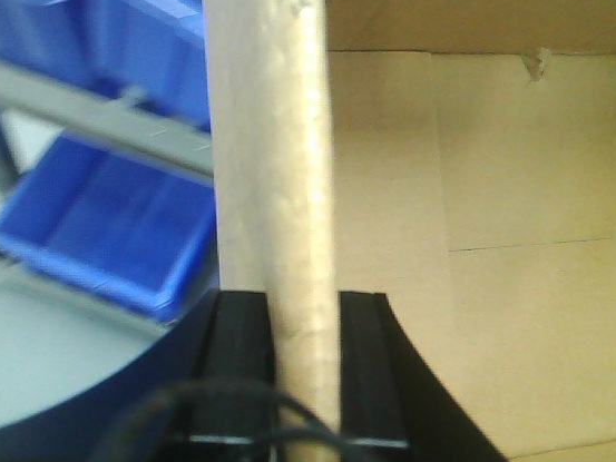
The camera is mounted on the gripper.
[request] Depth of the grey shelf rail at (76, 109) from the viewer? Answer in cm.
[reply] 67.6 cm
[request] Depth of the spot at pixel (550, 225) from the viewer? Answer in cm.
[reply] 35.1 cm
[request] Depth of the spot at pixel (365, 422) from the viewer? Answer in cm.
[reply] 7.4 cm
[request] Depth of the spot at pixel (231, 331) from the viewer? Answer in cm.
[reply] 9.5 cm
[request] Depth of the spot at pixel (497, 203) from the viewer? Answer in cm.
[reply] 34.5 cm
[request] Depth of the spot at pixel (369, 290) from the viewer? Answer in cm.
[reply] 31.0 cm
